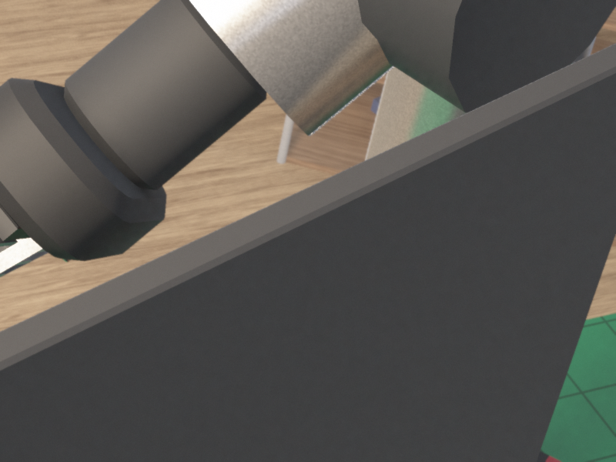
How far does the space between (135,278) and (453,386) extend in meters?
0.142

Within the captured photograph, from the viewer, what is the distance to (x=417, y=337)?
0.473m

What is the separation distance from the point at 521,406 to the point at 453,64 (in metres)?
0.093

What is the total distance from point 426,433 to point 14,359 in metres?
0.170

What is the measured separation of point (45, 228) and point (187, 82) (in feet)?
0.195

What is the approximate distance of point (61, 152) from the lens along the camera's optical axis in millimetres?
533

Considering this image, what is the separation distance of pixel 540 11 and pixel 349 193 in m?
0.161

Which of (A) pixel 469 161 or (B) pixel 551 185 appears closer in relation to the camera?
(A) pixel 469 161

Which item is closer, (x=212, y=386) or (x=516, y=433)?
(x=212, y=386)

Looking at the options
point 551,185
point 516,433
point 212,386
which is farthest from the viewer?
point 516,433

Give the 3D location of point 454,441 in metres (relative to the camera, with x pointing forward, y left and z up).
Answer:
(0.524, -0.038, -0.054)

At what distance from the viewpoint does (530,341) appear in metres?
0.523

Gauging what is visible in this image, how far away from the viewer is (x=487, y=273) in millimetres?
481

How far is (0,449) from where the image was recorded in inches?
14.71

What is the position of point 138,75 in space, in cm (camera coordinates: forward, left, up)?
(56.3, 4.7, 4.3)

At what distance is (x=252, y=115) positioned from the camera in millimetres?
2556

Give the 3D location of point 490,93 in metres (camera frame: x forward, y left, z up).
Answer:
(0.561, -0.050, 0.038)

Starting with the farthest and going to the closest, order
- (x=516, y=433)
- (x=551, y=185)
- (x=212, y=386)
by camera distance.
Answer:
1. (x=516, y=433)
2. (x=551, y=185)
3. (x=212, y=386)

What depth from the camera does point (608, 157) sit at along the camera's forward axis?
0.493 m

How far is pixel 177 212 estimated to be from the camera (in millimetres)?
2382

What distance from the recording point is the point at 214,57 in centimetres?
56.1
